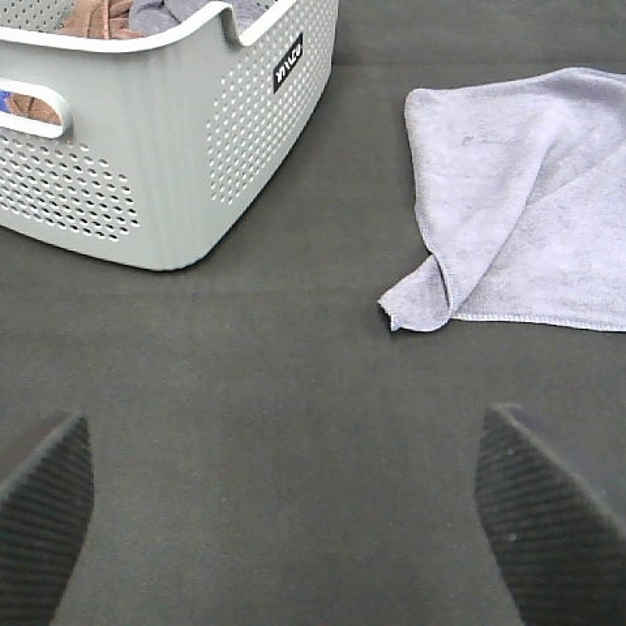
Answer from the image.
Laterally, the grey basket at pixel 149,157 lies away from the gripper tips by 7.8 cm to the left.
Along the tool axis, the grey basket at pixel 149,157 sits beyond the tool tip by 29.7 cm.
